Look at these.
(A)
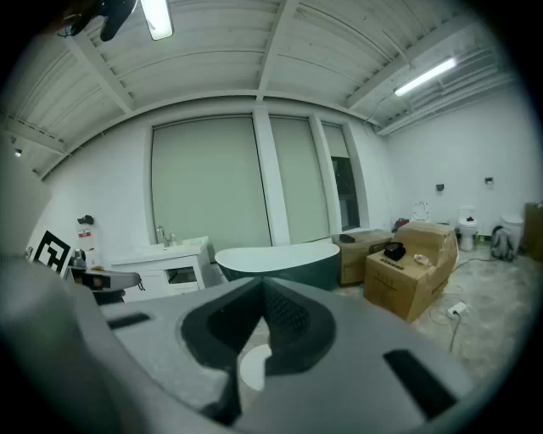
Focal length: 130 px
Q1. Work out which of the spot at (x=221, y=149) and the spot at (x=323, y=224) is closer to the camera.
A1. That's the spot at (x=221, y=149).

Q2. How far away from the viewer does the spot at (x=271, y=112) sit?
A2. It's roughly 1.71 meters from the lens.

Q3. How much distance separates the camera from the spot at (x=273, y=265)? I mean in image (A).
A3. The camera is 1.43 meters from the spot at (x=273, y=265).

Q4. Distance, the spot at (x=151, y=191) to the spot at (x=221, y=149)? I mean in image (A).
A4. About 1.10 meters apart.

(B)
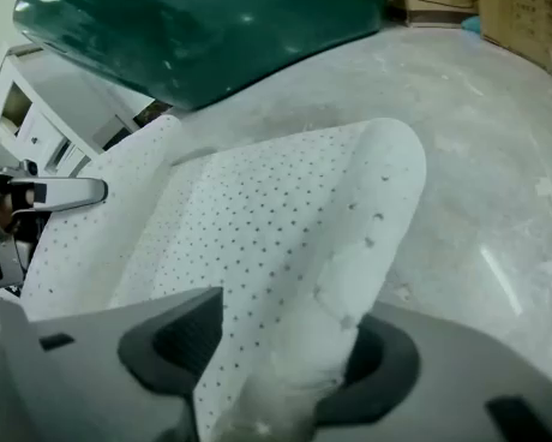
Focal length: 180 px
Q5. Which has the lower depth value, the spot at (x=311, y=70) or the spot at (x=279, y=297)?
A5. The nearer one is the spot at (x=279, y=297).

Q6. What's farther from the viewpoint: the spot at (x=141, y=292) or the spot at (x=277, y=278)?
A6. The more distant is the spot at (x=141, y=292).

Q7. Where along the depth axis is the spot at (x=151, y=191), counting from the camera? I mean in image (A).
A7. Roughly 1.36 meters from the viewpoint.

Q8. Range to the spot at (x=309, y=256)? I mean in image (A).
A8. Maybe 1.42 meters.

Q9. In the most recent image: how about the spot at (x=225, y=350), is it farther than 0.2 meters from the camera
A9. no

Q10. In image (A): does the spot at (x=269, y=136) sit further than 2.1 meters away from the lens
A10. no

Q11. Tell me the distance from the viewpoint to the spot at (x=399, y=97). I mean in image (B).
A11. Estimated at 0.20 meters.

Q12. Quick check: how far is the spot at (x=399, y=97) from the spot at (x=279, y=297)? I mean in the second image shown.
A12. Around 0.29 meters.

